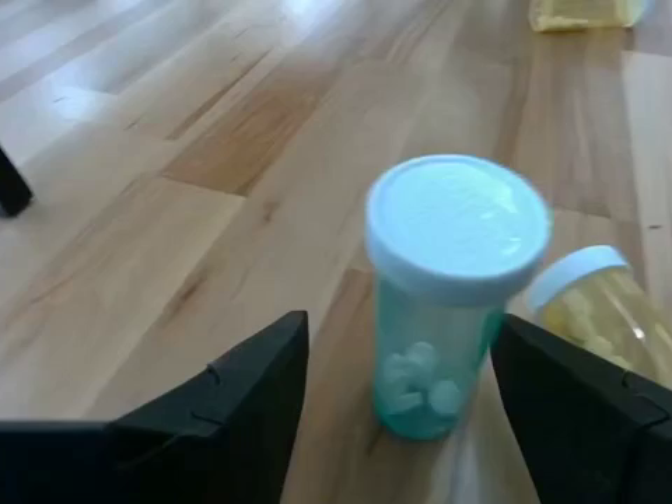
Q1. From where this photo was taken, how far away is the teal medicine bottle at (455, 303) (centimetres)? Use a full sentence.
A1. The teal medicine bottle at (455, 303) is at a depth of 6.3 centimetres.

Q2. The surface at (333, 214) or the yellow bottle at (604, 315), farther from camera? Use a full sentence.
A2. Out of the surface at (333, 214) and the yellow bottle at (604, 315), the one further from the camera is the surface at (333, 214).

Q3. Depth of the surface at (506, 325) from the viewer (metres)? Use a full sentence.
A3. The surface at (506, 325) appears at a camera distance of 0.096 metres.

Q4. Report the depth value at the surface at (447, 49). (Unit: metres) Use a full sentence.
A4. The surface at (447, 49) sits 0.233 metres from the camera.

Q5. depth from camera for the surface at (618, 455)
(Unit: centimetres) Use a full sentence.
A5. The distance from the camera to the surface at (618, 455) is 6.0 centimetres.

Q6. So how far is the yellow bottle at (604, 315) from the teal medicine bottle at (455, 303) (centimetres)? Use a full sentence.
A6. The vector from the yellow bottle at (604, 315) to the teal medicine bottle at (455, 303) has a length of 6.2 centimetres.

